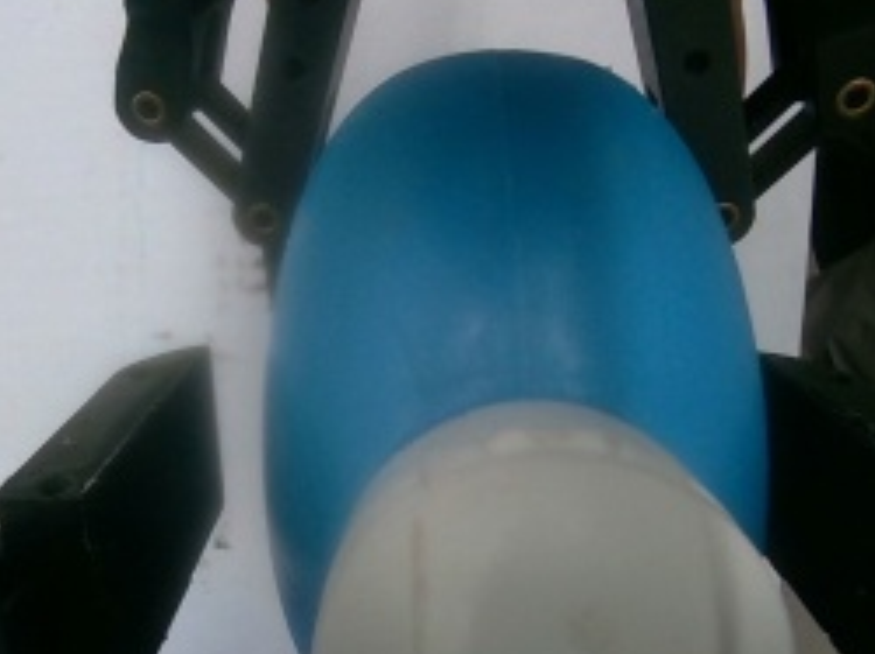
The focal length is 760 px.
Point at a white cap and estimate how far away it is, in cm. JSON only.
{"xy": [551, 652], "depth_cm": 4.4}
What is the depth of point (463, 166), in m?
0.065
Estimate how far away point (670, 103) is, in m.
0.085
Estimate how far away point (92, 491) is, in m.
0.070
